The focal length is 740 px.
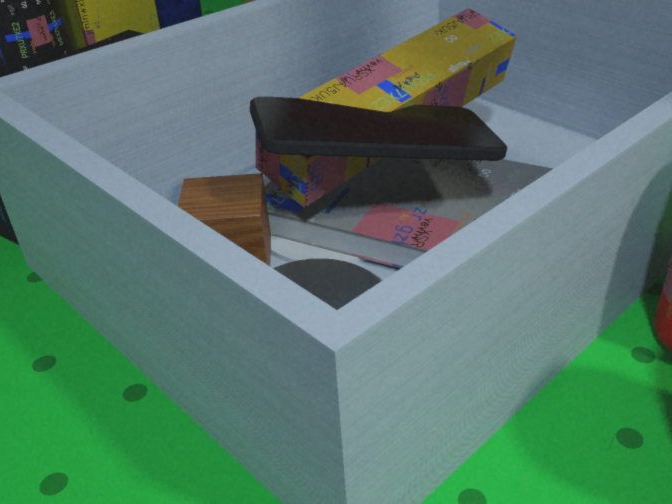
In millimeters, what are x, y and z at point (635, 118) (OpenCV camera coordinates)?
(143, -64, 345)

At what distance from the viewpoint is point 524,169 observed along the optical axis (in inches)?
19.58

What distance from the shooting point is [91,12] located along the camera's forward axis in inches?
26.38

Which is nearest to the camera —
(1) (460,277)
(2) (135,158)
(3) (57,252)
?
(1) (460,277)

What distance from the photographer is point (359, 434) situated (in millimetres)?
259

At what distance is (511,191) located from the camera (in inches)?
18.71

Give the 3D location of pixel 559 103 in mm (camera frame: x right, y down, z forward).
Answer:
(180, -120, 585)

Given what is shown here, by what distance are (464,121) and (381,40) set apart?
19.0 cm

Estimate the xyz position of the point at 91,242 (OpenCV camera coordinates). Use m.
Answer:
(-0.118, -0.005, 0.361)

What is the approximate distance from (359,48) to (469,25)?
0.109m

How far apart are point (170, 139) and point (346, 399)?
30.8cm

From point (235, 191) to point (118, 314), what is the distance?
101mm

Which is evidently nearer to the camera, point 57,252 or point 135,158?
point 57,252

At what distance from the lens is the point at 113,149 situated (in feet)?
1.558

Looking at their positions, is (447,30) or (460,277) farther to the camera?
(447,30)

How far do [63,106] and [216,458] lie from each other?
0.230 meters

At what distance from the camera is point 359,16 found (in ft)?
1.885

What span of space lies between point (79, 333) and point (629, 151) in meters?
0.309

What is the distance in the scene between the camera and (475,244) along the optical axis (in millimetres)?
269

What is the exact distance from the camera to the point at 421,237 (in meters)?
0.439

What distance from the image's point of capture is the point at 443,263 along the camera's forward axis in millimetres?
261

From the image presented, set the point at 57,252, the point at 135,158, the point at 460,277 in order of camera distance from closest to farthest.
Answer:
the point at 460,277 → the point at 57,252 → the point at 135,158
